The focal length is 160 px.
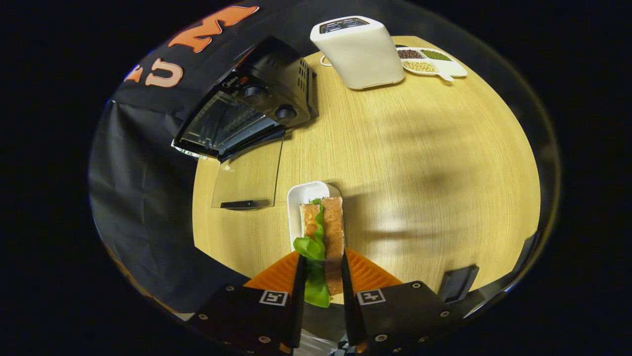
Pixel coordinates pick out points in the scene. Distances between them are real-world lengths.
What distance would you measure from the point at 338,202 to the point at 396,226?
114 millimetres

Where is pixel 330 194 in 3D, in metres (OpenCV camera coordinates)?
(0.012, 0.014, 0.204)

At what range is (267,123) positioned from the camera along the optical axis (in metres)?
0.313

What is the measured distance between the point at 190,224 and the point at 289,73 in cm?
96.2

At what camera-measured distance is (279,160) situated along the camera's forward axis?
325 mm

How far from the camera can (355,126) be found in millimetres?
259

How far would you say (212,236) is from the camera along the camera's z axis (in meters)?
0.421

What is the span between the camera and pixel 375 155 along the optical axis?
232mm

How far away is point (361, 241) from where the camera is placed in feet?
0.691

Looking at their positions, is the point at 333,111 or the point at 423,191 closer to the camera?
the point at 423,191

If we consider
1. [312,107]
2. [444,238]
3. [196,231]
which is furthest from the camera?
[196,231]

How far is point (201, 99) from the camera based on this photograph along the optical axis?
0.590 feet

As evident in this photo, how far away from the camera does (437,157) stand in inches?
7.22

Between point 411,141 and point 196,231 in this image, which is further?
point 196,231

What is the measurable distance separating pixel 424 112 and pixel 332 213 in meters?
0.240

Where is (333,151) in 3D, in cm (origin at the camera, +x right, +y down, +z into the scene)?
(2.2, -6.4, 26.9)

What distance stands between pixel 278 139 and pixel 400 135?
0.254 metres
